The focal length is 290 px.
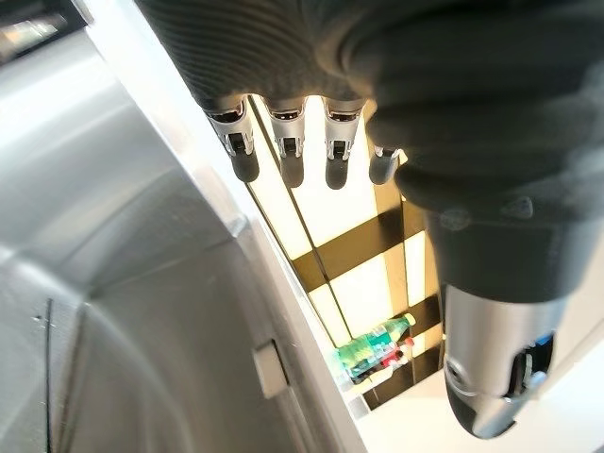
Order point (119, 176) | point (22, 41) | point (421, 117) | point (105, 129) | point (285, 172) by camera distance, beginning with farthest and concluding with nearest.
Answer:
point (119, 176)
point (105, 129)
point (22, 41)
point (285, 172)
point (421, 117)

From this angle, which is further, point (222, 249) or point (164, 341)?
point (222, 249)

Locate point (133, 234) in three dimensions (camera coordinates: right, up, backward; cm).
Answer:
(-21.9, 1.1, -37.1)

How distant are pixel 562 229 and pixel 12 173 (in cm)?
41.9

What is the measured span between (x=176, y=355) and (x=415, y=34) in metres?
0.346

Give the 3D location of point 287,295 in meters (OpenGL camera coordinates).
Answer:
(-0.023, -0.058, -0.323)

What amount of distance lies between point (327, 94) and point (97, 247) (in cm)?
39.1

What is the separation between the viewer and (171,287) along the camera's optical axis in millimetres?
383

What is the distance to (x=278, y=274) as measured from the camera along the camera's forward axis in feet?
1.145

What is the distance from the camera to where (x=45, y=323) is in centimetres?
34.4

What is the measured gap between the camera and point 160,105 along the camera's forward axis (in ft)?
0.999

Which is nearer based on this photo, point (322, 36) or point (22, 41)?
point (322, 36)

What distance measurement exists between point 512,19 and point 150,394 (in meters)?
0.363

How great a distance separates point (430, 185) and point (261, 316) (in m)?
0.279

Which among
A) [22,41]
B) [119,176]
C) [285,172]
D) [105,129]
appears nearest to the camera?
[285,172]

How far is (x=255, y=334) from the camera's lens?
0.305m

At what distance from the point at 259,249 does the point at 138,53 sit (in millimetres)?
240

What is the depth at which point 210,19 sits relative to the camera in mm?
65

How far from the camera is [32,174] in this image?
0.297m

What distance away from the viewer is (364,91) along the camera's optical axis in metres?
0.066

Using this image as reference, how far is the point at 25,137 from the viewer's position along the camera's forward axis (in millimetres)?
277

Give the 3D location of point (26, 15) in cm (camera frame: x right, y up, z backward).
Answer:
(-21.8, 17.6, -22.1)

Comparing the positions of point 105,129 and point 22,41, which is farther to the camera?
point 105,129
